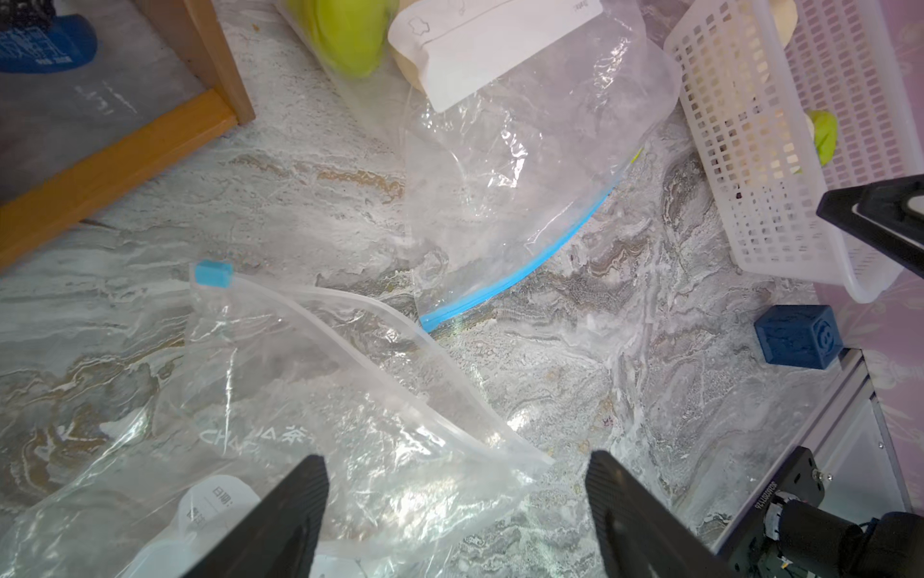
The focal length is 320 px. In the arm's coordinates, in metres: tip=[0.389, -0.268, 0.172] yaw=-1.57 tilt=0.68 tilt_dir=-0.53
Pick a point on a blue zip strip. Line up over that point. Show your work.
Blue zip strip: pixel (447, 311)
Spot straight below the gripper: (379, 378)
Gap right in the image: about 0.050 m
Gap up in the image: about 0.046 m
Image right, in the arm's axes = (cos(yaw), sin(yaw)) = (cos(-1.57), sin(-1.57)) = (0.001, -1.000)
Image up, in the arm's axes = (-sin(yaw), cos(yaw)) = (1.000, 0.001)
Move = gap right * image right + gap up * image up = 0.050 * (0.001, -1.000) + 0.046 * (1.000, 0.001) = (0.046, -0.050) m
New position = tip + move = (0.389, -0.268) + (0.046, -0.050) = (0.435, -0.318) m
Distance to move = sqrt(0.046^2 + (-0.050)^2) = 0.068 m
Lined up already (within 0.02 m)? 0.068 >= 0.02, so no
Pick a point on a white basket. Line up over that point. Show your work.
White basket: pixel (752, 85)
Spot straight below the gripper: (379, 378)
Gap right in the image: about 0.329 m
Gap up in the image: about 0.245 m
Image right, in the arm's axes = (cos(yaw), sin(yaw)) = (cos(-1.57), sin(-1.57)) = (0.001, -1.000)
Image up, in the arm's axes = (-sin(yaw), cos(yaw)) = (1.000, 0.001)
Move = gap right * image right + gap up * image up = 0.329 * (0.001, -1.000) + 0.245 * (1.000, 0.001) = (0.245, -0.329) m
New position = tip + move = (0.389, -0.268) + (0.245, -0.329) = (0.634, -0.597) m
Distance to move = sqrt(0.245^2 + (-0.329)^2) = 0.410 m
Lined up already (within 0.02 m)? 0.410 >= 0.02, so no
